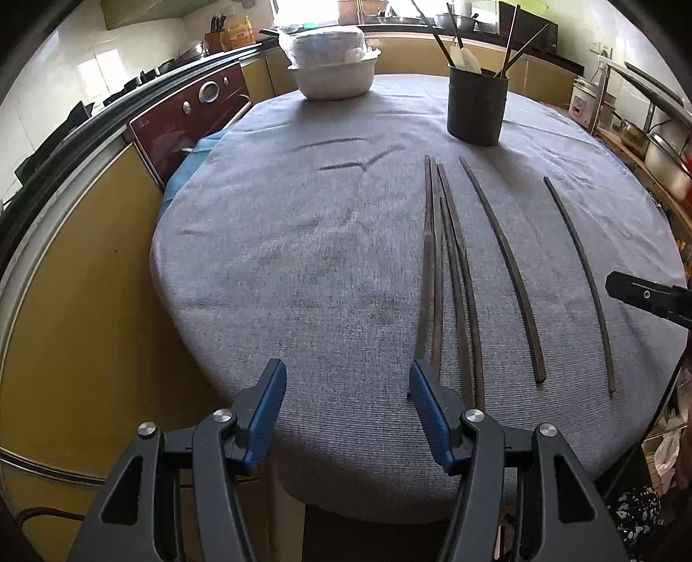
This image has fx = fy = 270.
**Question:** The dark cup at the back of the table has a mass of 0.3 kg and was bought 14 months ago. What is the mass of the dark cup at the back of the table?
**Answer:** The dark cup has a mass of 0.3 kg.

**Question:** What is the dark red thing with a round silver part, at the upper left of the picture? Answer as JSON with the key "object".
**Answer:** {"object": "a dark red front panel set into the kitchen cabinets"}

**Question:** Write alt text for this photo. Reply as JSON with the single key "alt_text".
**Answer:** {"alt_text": "Wide-angle view of a kitchen table with a grey cloth and several dark sticks, with robot gripper fingers in the foreground"}

**Question:** Depth estimate for the counter seen at [302, 268], please. Use meters. Format: JSON
**Answer:** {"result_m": 0.191}

**Question:** Give me the depth of the spot at pixel [424, 451]. Use meters. Format: JSON
**Answer:** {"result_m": 0.118}

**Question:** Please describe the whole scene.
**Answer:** A table covered with a grey cloth stands in a kitchen, with several long dark sticks laid out on it. A dark cup with more sticks and a pale tub are near the far side of the table. Cabinets and counters surround it, and black and blue gripper fingers reach in from the bottom of the view.

